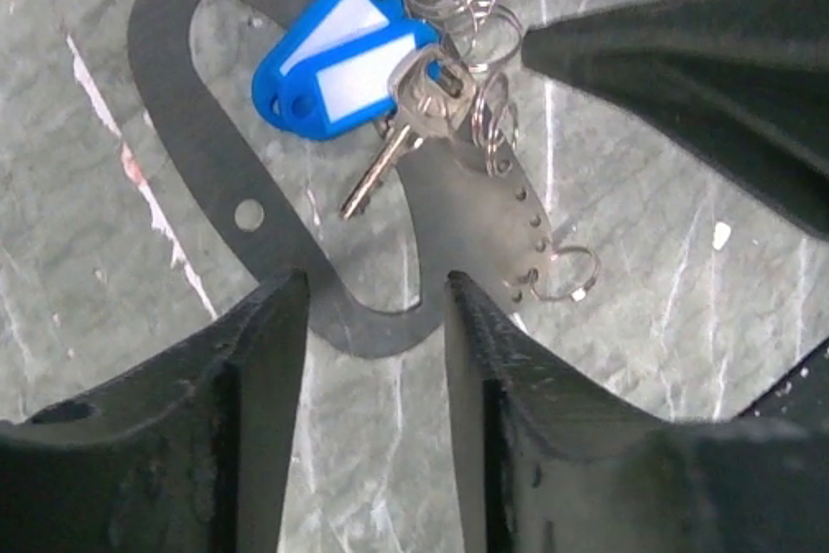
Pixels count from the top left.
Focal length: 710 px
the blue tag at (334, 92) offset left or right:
1.2 centimeters to the left
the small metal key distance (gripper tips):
7.4 centimeters
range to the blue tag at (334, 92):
18.5 centimeters
